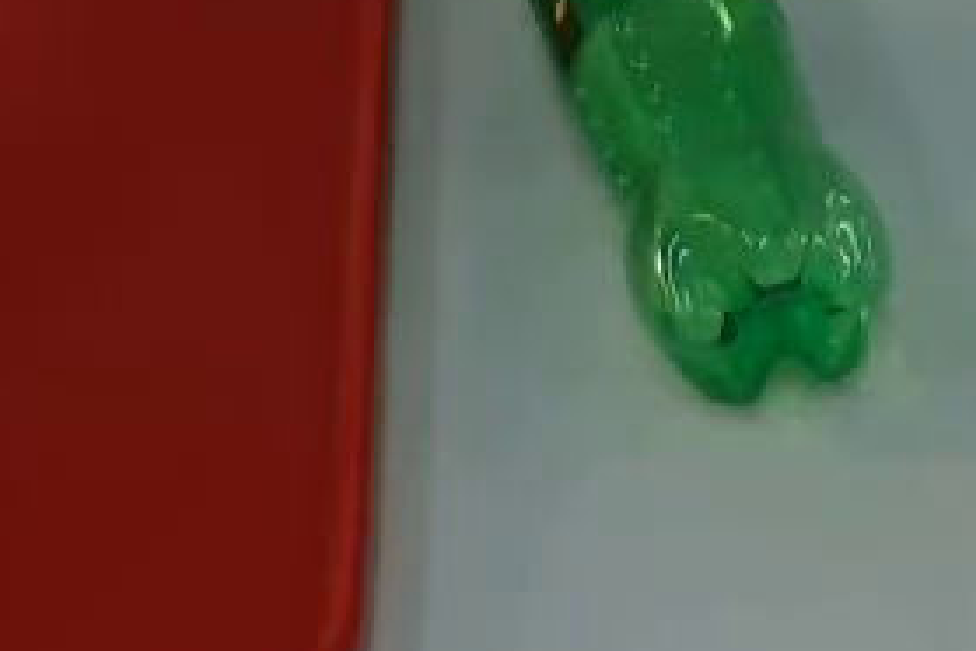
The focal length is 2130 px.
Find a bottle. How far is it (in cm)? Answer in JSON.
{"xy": [753, 232], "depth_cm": 48.6}
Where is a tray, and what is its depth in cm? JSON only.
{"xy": [22, 54], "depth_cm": 61.3}
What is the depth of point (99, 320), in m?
0.543
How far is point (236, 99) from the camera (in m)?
0.596
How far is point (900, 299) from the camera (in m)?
0.538
